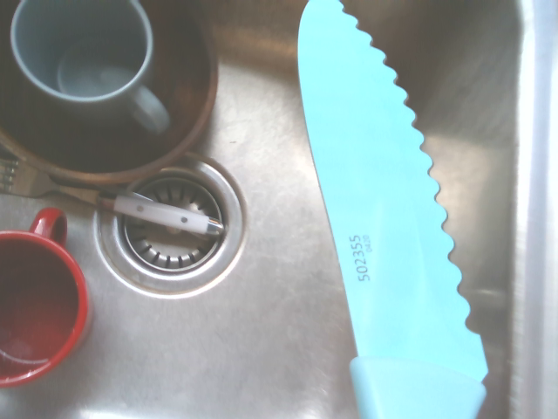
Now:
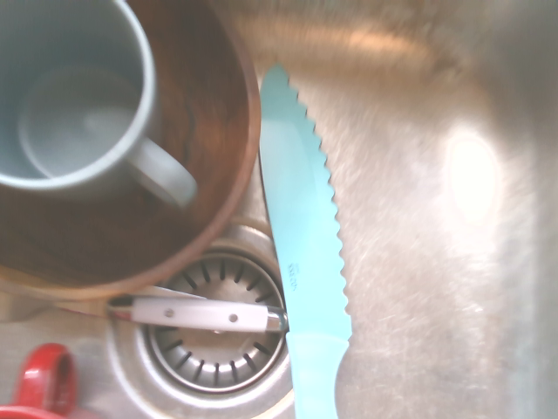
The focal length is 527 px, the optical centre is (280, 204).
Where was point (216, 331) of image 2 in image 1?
[171, 230]
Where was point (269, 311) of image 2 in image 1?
[210, 220]
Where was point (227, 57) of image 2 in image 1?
[202, 44]
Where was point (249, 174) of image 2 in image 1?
[206, 121]
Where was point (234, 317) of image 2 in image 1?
[185, 219]
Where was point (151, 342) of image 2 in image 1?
[124, 230]
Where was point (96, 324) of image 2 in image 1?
[89, 212]
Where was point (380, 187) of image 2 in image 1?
[296, 149]
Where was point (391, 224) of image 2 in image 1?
[300, 175]
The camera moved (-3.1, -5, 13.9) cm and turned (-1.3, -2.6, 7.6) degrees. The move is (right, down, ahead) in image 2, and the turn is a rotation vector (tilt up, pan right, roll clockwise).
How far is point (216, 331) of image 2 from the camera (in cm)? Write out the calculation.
Match in image 1: (171, 230)
Lens distortion: small
Without the rotation = (171, 230) rotated by (1.3, 2.6, -7.6) degrees = (199, 230)
Disparity in y = 230 - 331 = -101 px
Pixels from centre = 230 - 204 = 26 px
Depth = (focal length * move down - pixels from centre * move ahead) / disparity = (527 * (-5) - 26 * 13.9) / (-101) = (-2635 - 361.4) / (-101) = -2996.4 / (-101) = 29.7 cm
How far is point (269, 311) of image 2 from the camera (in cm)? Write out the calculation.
Match in image 1: (210, 220)
Lens distortion: small
Without the rotation = (210, 220) rotated by (1.3, 2.6, -7.6) degrees = (236, 216)
Disparity in y = 216 - 311 = -95 px
Pixels from centre = 216 - 204 = 12 px
Depth = (focal length * move down - pixels from centre * move ahead) / disparity = (527 * (-5) - 12 * 13.9) / (-95) = (-2635 - 166.8) / (-95) = -2801.8 / (-95) = 29.5 cm
